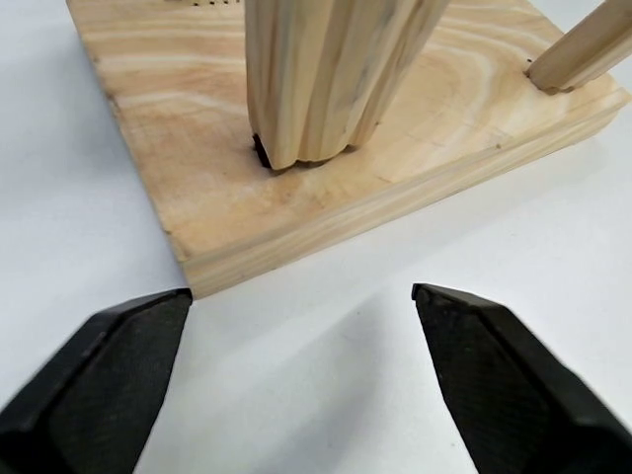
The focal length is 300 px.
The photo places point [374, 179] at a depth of eleven centimetres.
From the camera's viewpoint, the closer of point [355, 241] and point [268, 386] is point [268, 386].
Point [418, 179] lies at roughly twelve centimetres from the camera.
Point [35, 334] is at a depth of ten centimetres.
